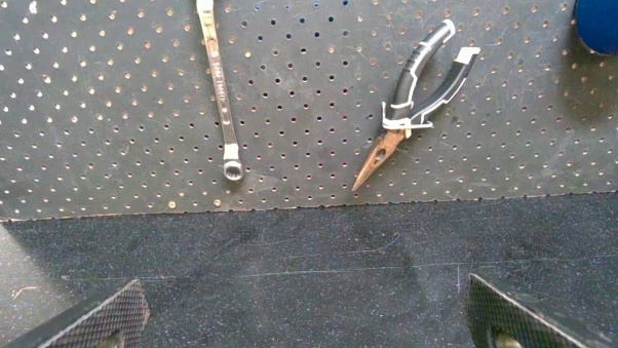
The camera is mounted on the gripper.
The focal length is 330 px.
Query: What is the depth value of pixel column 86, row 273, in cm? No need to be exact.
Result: 30
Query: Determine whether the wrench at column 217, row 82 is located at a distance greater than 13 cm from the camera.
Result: yes
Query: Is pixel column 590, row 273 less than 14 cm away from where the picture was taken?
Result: no
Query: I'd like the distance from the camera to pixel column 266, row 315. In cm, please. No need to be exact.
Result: 26
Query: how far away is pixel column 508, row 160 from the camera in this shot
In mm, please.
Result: 366
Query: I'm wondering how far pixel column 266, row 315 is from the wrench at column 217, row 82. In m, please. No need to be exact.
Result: 0.21
